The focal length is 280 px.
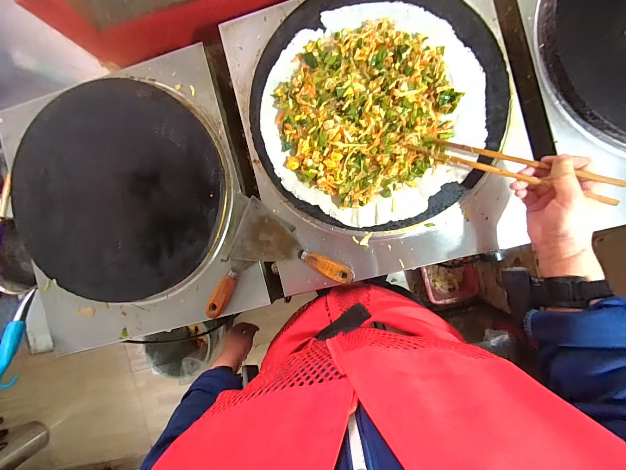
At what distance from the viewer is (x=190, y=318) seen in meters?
0.520

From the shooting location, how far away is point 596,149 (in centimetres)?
42.8

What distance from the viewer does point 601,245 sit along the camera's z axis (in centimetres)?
54.7

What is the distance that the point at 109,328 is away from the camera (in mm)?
538

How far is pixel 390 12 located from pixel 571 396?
1.822 ft

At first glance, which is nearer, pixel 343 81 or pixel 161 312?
pixel 343 81

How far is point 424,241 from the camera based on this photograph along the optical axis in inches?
18.21

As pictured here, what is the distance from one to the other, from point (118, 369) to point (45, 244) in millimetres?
1212

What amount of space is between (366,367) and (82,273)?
535 mm

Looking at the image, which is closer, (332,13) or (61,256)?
(332,13)

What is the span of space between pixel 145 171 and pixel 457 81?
53.5 cm

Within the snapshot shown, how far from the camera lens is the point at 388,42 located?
421mm

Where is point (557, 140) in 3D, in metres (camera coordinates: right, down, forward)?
(0.377, -0.146, 0.434)

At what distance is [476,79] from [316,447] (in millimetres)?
502

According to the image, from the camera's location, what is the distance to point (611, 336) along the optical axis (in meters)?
0.288

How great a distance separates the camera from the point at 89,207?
1.654 feet

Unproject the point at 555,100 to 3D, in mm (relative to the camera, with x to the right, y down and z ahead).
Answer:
(370, -204, 429)

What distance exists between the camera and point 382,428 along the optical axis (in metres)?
0.186

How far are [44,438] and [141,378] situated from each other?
63.3cm

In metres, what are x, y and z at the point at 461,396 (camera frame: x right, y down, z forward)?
(0.111, 0.120, 0.209)

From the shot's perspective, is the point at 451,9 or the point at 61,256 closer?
the point at 451,9
